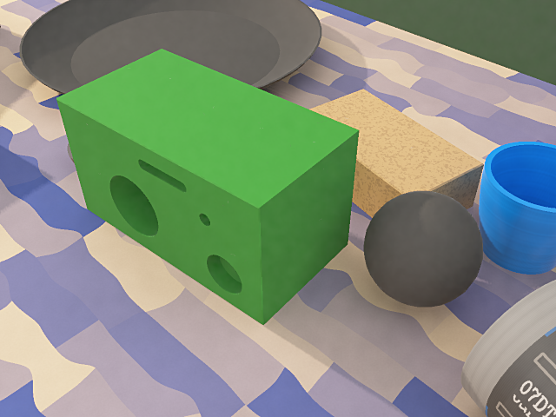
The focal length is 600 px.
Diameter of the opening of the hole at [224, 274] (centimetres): 2.3
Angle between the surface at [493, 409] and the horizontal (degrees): 86
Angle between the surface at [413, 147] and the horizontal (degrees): 0
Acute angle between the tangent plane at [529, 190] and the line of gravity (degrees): 10
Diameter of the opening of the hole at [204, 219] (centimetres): 0.7
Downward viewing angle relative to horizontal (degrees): 41
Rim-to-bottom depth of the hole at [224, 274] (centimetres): 0.9
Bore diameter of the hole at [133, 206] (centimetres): 3.8
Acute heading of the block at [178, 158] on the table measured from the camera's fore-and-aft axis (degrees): 51
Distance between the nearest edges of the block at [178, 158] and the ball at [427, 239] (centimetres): 1.7
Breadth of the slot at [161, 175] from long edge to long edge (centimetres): 0.6
